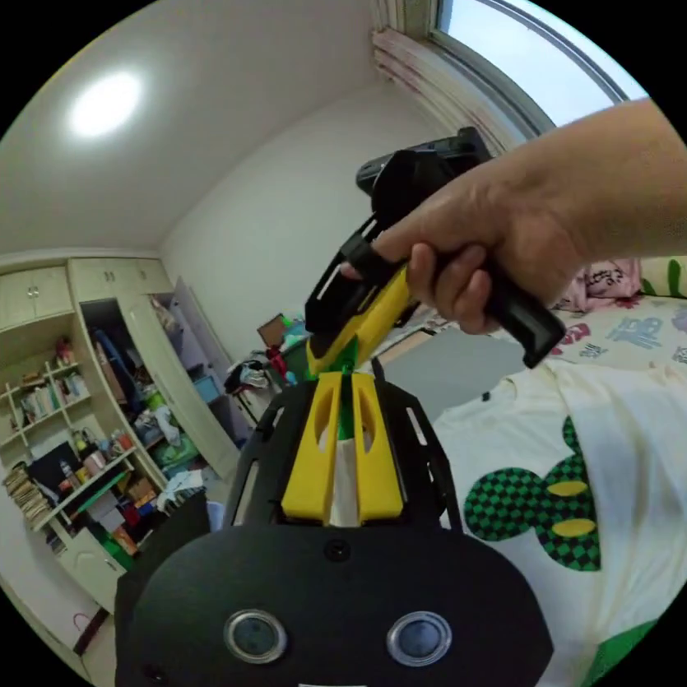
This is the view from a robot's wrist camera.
Question: The spot at pixel 356,198 closer than 4 meters to the lens?
Options: Yes | No
Answer: Yes

Question: The spot at pixel 220,244 vs the spot at pixel 438,404: is the first one nearer the camera?
Options: No | Yes
Answer: No

Question: Say whether the spot at pixel 225,348 sits closer to the lens than the spot at pixel 183,400 does.
Options: No | Yes
Answer: No

Question: camera to the spot at pixel 271,374 distance pls
Options: 5.66 meters | 11.25 meters | 2.84 meters
Answer: 2.84 meters

Question: Quick one: depth of the spot at pixel 306,262?
Options: 6.49 meters | 3.01 meters | 4.42 meters
Answer: 3.01 meters

Question: Distance, the spot at pixel 306,262 to the spot at pixel 356,198?
Options: 2.29 meters | 10.00 meters | 4.79 meters | 1.09 meters
Answer: 1.09 meters

Question: If I drew a straight line from the spot at pixel 220,244 to the spot at pixel 438,404, how long would it be?
Options: 3.73 meters | 7.09 meters
Answer: 3.73 meters

